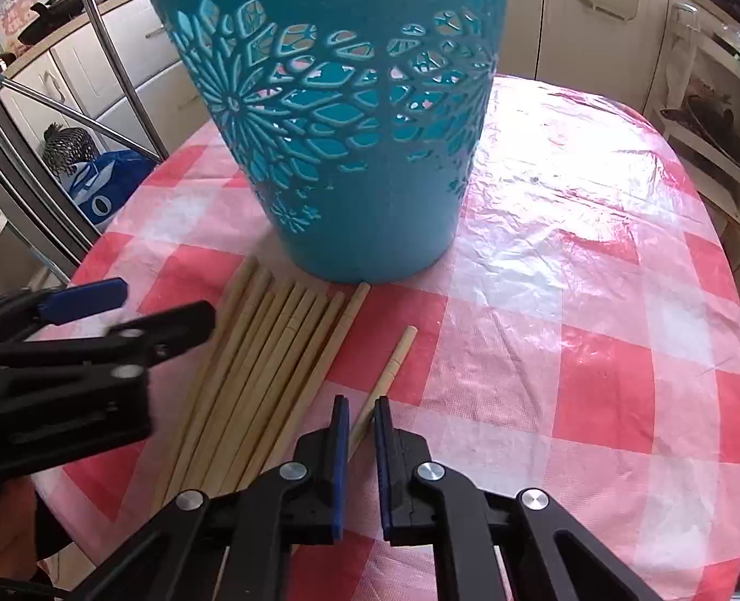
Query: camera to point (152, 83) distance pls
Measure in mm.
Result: 823mm
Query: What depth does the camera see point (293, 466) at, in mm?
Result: 79mm
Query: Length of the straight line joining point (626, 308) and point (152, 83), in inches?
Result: 55.4in
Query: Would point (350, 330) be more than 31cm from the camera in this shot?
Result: no
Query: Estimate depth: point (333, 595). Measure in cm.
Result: 8.9cm
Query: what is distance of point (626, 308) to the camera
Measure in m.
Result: 0.143m
